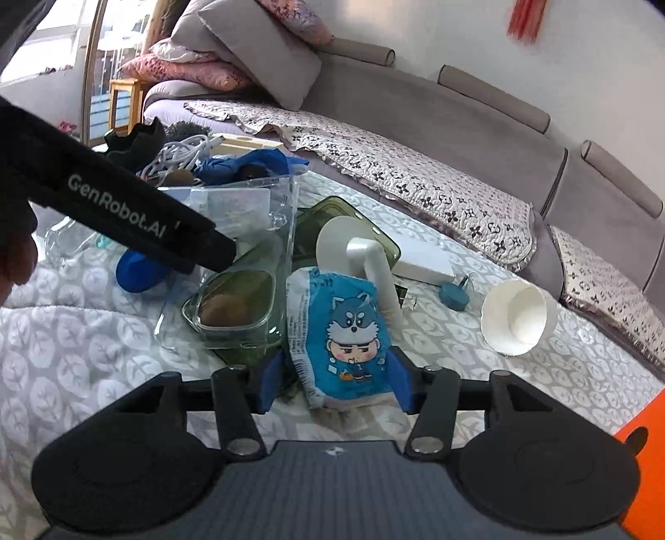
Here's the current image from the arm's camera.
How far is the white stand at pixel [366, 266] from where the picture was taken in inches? 6.9 in from the camera.
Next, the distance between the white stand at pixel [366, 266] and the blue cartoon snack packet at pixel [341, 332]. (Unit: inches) It's about 1.9 in.
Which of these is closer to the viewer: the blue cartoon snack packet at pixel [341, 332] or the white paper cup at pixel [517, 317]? It's the blue cartoon snack packet.
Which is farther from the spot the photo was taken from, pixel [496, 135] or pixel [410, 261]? My answer is pixel [496, 135].
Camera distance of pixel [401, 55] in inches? Its depth is about 44.0 in.
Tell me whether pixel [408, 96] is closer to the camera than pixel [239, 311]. No
